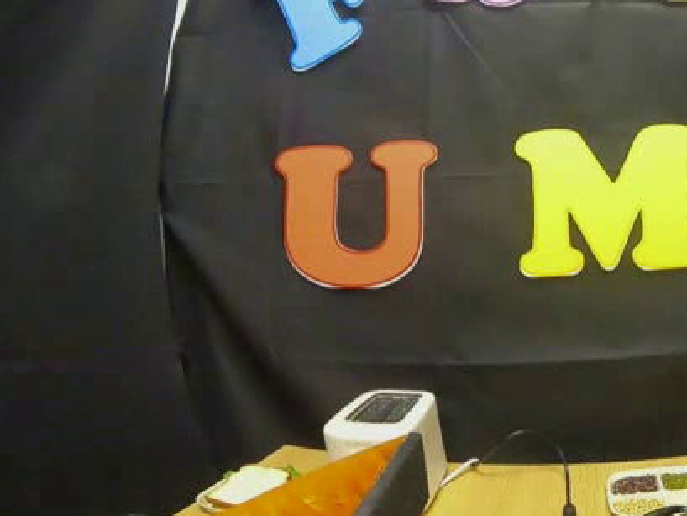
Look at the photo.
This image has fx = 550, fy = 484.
Input: Is the gap between the camera and point (452, 431) smaller than 60 cm? Reply YES or NO.
Output: NO
Input: Work out which of point (481, 431) and point (276, 263) is closer to the camera.
Output: point (481, 431)
Input: Compute the depth of point (325, 221) in camera coordinates. [centimeters] Number only.
Output: 99.5
Input: In this picture, how far from the camera is point (309, 330) (centimeters)? Number only.
Output: 101.5
Input: How far away does point (319, 414) sit from the point where this was shot (centimeters)? Number only.
Output: 101.2
Input: Determine whether point (414, 256) is located at a distance greater than 200 cm from the camera. Reply YES or NO.
Output: NO
